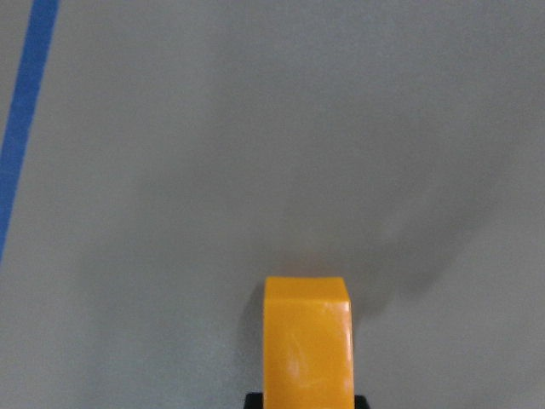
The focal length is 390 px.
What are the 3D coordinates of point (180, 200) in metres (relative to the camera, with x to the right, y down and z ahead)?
(-0.039, -0.001, 0.166)

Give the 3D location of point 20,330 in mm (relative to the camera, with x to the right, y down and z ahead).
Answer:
(-119, 59, 184)

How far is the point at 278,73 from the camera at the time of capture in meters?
0.152

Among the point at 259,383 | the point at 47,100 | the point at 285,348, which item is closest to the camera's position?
the point at 285,348

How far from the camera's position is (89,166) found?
16.3cm

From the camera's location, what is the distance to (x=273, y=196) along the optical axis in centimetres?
16.4

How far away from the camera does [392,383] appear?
0.609ft

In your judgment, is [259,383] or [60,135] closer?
[60,135]

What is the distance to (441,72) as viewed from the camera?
0.150m

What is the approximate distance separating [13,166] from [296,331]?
0.439 ft

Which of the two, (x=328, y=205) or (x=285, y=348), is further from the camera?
(x=328, y=205)

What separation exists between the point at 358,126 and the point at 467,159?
0.046m

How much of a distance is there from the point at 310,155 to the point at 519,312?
11.7 cm

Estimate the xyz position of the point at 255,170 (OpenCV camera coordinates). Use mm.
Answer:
(-8, -13, 162)

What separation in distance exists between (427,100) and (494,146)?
1.31 inches

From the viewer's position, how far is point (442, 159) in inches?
6.25

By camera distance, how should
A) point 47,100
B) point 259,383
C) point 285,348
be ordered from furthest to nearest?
1. point 259,383
2. point 47,100
3. point 285,348

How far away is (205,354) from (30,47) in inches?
5.85

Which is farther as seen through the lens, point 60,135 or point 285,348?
point 60,135

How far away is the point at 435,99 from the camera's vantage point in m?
0.153

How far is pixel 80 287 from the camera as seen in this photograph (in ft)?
0.581

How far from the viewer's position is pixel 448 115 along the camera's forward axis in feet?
0.506

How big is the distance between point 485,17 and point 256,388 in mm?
184
